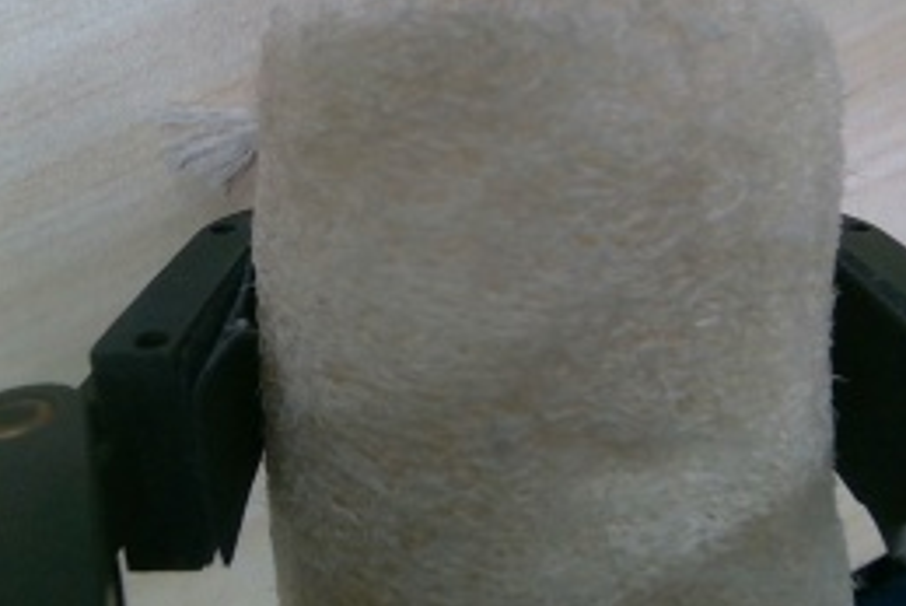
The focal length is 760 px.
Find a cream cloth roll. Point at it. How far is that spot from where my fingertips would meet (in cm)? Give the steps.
Where the fingertips would meet: at (523, 257), depth ≈ 11.4 cm
Cream cloth roll: at (547, 313), depth ≈ 6.4 cm
Ahead = object depth - fingertip depth = 6.4 - 11.4 = -5.0 cm
Right of the fingertips ≈ -0.2 cm
Down from the fingertips ≈ 0.1 cm
Distance = √(ahead² + right² + down²) = √((-5.0)² + (-0.2)² + 0.1²) = 5.0 cm
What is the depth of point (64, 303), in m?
0.119
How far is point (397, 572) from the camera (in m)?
0.067
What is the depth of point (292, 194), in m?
0.069
